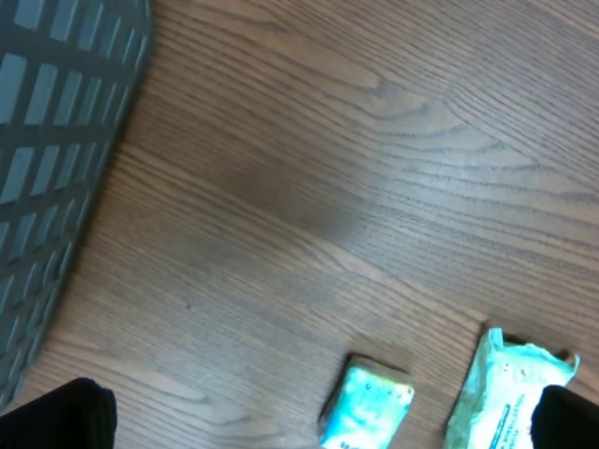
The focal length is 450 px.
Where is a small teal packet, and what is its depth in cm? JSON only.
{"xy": [370, 400], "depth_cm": 33.7}
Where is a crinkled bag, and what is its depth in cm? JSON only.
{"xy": [514, 370], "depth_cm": 33.5}
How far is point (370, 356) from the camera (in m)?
0.36
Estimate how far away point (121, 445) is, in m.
0.38
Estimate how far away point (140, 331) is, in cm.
35.6
